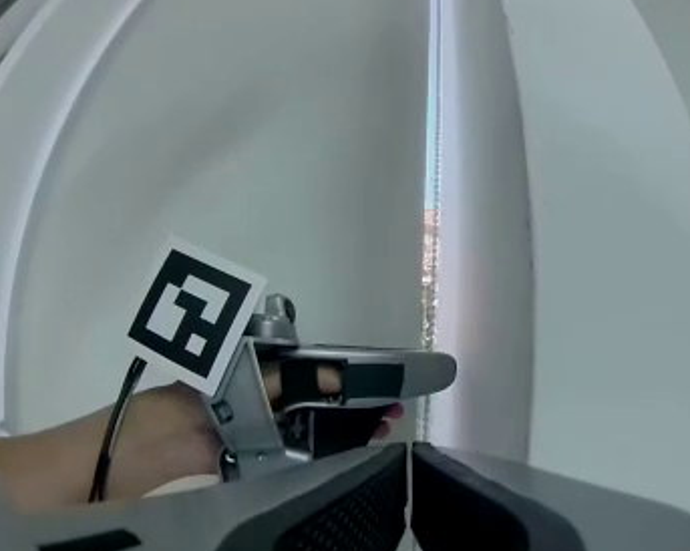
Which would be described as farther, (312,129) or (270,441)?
(312,129)

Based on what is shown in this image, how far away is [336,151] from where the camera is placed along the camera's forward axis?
1.088ft

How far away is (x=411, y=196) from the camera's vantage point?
0.986 ft

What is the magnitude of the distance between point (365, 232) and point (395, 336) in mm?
108

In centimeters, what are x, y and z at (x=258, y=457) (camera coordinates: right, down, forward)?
(-5.2, 10.0, 15.4)

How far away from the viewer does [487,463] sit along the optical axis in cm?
7.7

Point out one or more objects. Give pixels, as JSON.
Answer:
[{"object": "thin bead chain", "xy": [435, 177]}]

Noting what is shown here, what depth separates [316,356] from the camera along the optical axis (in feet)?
0.528

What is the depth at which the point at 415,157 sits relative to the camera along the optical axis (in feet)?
1.012

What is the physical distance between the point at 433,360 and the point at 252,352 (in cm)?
10.1

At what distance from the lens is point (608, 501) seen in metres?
0.044

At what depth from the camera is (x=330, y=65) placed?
0.364 m

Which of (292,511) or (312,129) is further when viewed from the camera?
(312,129)

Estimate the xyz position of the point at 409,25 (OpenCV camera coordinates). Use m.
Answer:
(0.073, -0.356, 0.356)

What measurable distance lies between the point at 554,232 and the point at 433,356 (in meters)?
0.106

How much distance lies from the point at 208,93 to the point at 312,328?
0.372 m

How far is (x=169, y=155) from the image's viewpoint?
0.391 m

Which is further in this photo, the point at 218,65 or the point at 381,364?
the point at 218,65
